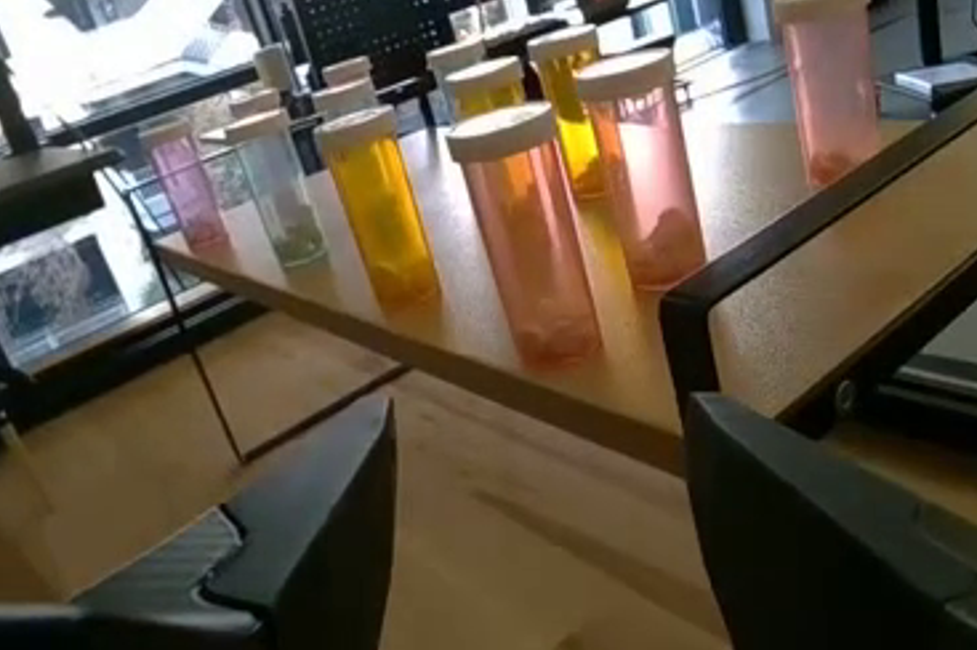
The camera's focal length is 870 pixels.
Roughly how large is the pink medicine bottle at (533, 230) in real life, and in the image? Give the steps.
Real size ≈ 6.5 cm
Endpoints: (495, 113), (576, 358)
Size in pixels = √((576 - 495)² + (358 - 113)²) = 258 px
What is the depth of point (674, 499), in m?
0.39
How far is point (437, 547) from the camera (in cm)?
39.6
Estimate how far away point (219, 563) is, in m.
0.06
